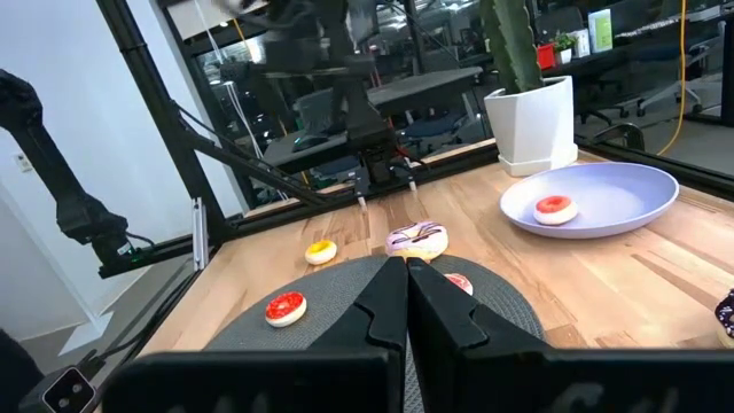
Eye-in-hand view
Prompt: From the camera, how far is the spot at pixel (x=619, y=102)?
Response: Around 351.3 centimeters.

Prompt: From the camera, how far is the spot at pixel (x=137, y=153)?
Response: Around 290.2 centimeters.

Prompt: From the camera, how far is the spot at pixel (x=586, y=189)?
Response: Around 51.0 centimeters.

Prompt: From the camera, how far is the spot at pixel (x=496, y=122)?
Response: Around 65.2 centimeters.

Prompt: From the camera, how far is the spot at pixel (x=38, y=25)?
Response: Around 244.8 centimeters.

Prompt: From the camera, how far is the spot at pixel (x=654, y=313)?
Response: Around 29.7 centimeters.

